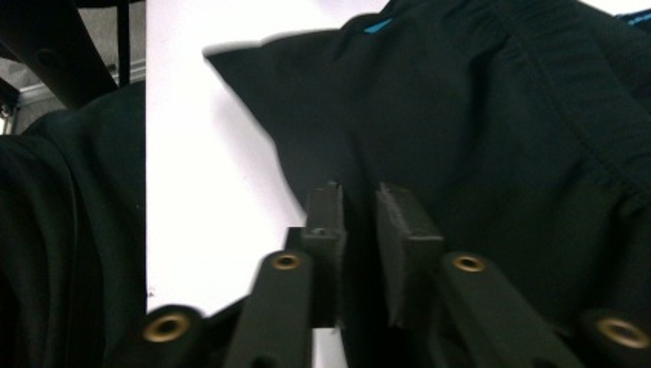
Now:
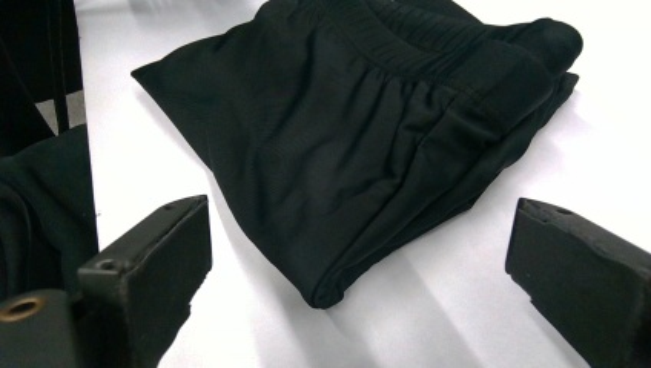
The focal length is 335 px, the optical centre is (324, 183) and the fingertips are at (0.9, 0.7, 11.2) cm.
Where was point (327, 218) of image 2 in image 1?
out of view
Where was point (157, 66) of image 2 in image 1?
[245, 56]
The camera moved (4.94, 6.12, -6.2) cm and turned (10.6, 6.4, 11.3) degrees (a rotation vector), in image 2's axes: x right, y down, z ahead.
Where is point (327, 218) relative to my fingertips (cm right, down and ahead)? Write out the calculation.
Same point in image 1: out of view, so can't triangulate
Depth by eye ≈ 12.9 cm
Right of the camera = (x − centre x) × depth ÷ focal length = (327 − 324) × 12.9 ÷ 335 = 0.1 cm
Down from the camera = (y − centre y) × depth ÷ focal length = (218 − 183) × 12.9 ÷ 335 = 1.3 cm
From the fingertips = (right, down, depth) − fingertips = (0.1, 1.3, 12.9) − (0.9, 0.7, 11.2) = (-0.8, 0.6, 1.7) cm
Between the fingers? maybe
